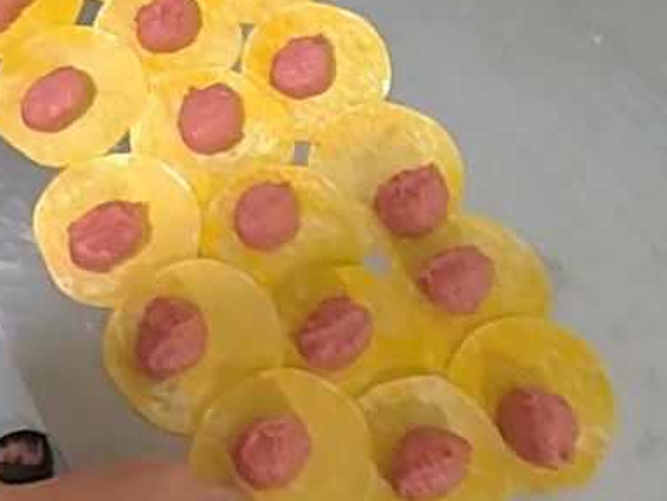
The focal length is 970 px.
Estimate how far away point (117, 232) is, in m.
0.49
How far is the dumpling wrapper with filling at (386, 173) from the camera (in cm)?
51.6
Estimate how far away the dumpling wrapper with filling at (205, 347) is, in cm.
47.8
